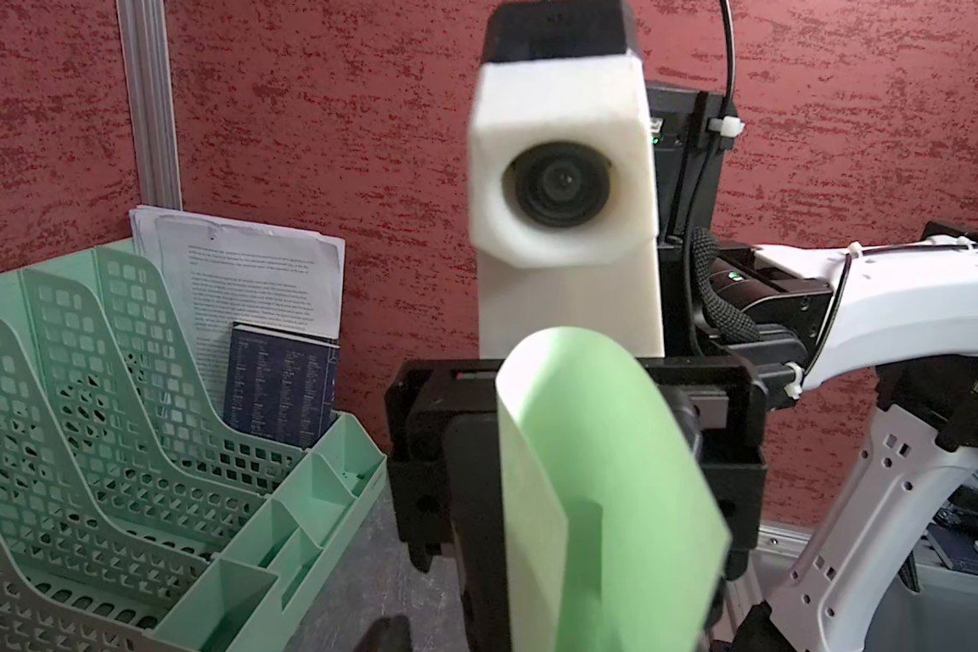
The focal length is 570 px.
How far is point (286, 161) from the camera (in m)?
0.71
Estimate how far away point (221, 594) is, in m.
0.53
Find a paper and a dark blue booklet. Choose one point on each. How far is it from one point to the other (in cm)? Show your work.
Paper: pixel (240, 272), depth ≈ 69.3 cm
Dark blue booklet: pixel (280, 368), depth ≈ 69.7 cm
Difference across the image ≈ 11.9 cm
Depth difference = 69.7 − 69.3 = 0.4 cm
Total distance = √(difference across the image² + depth difference²) = √(11.9² + 0.4²) = 11.9 cm
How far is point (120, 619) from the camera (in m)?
0.55
